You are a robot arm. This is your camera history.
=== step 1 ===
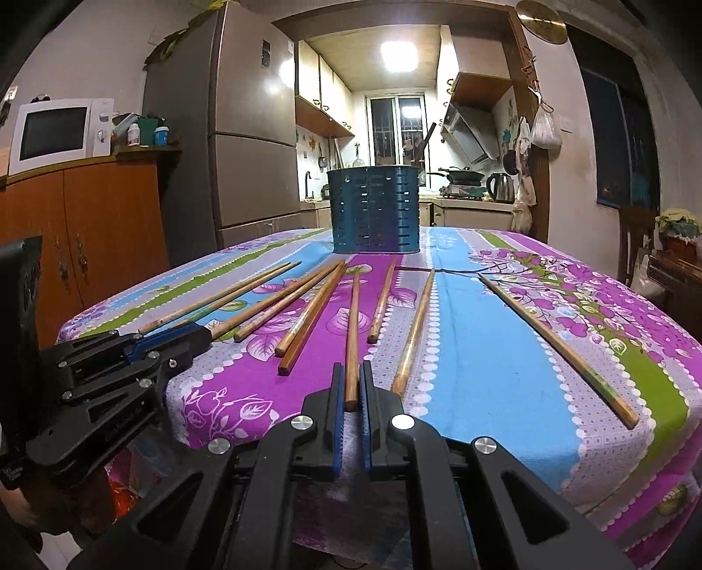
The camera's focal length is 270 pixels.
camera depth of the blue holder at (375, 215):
408 mm
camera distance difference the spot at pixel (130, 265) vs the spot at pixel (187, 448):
581 mm
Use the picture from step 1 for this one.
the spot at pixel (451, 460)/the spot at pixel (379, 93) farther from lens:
The spot at pixel (379, 93)
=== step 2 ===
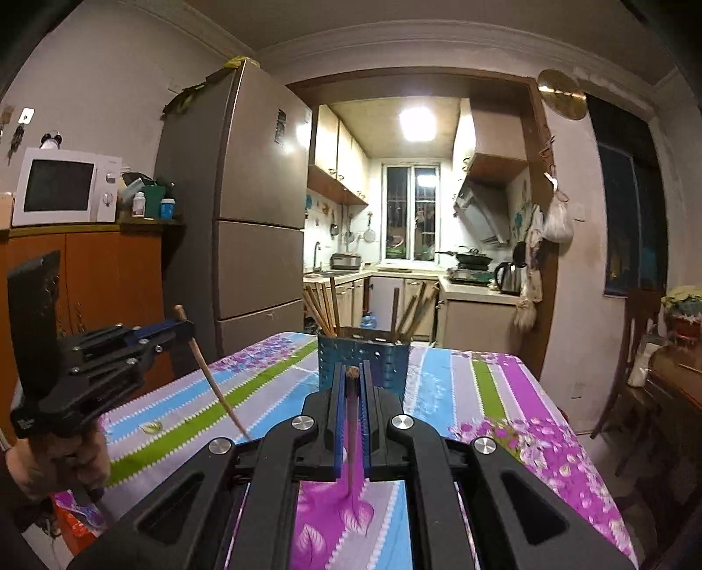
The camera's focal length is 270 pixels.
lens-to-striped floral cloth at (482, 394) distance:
474 mm
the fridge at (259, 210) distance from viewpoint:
981 mm
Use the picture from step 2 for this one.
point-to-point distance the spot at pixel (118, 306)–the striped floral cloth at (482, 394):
1075 mm
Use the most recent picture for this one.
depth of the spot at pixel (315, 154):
1835 mm
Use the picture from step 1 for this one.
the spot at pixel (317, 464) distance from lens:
66 mm
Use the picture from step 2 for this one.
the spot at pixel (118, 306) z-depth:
664 mm
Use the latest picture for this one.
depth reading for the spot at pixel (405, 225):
3478 mm
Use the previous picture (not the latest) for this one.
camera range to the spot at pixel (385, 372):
140 mm
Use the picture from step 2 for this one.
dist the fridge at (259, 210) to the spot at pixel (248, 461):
1054 mm
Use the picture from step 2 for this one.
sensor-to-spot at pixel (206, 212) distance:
836 mm
